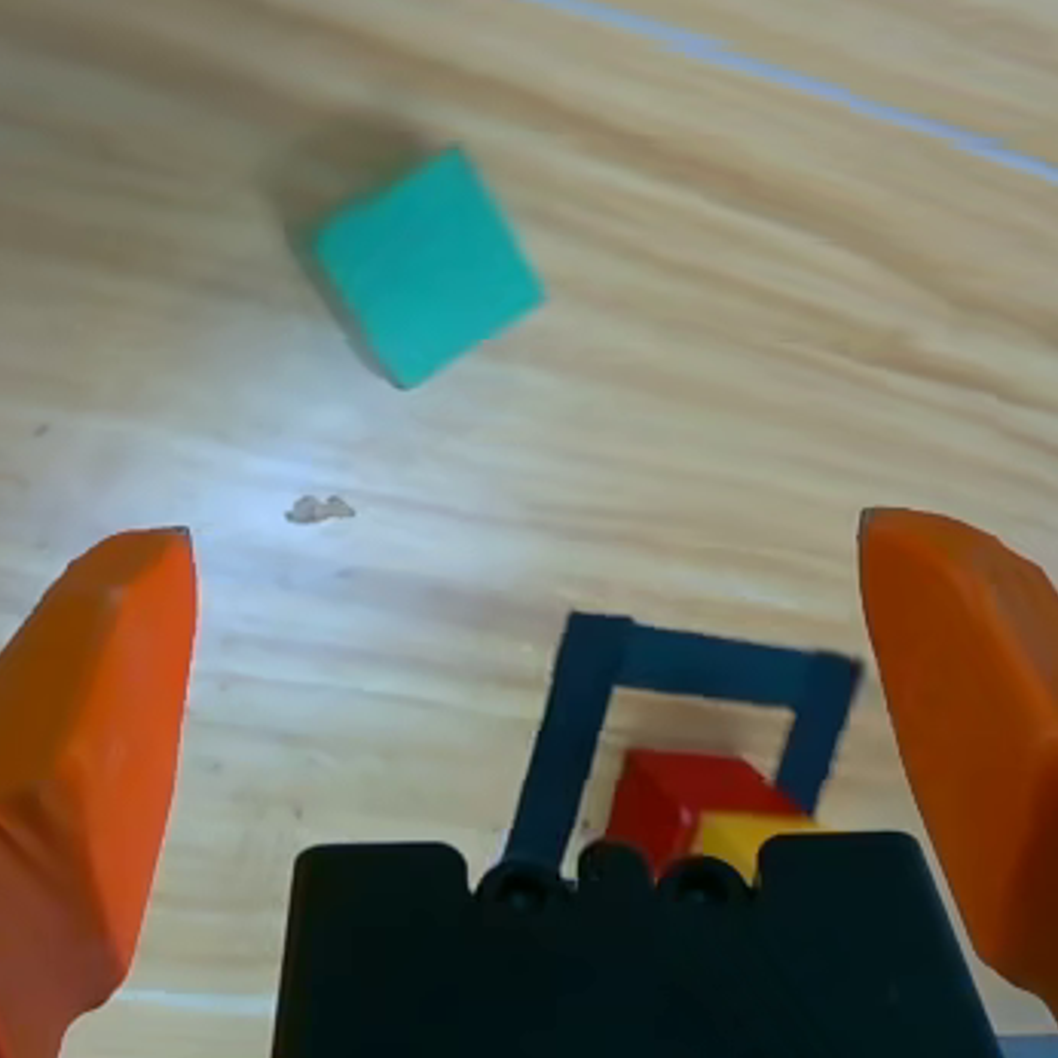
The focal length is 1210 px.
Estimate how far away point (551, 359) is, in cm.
32.0
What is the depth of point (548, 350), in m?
0.320
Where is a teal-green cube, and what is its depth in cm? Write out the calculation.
Location: (420, 258)
Endpoints: (350, 316), (504, 217)
Span in pixels = √((504 - 350)² + (316 - 217)²) = 183 px
Physical span ≈ 4.1 cm
Distance from the camera = focal length × physical span / span in pixels = 1210 × 4.1 / 183 = 27.1 cm
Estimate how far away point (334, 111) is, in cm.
29.0
